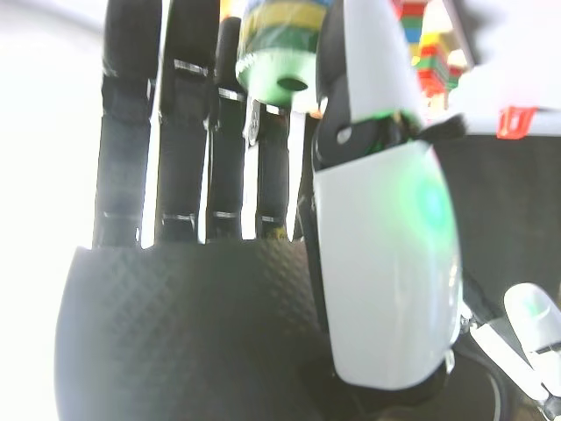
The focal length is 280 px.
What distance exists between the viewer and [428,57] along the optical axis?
0.174 meters
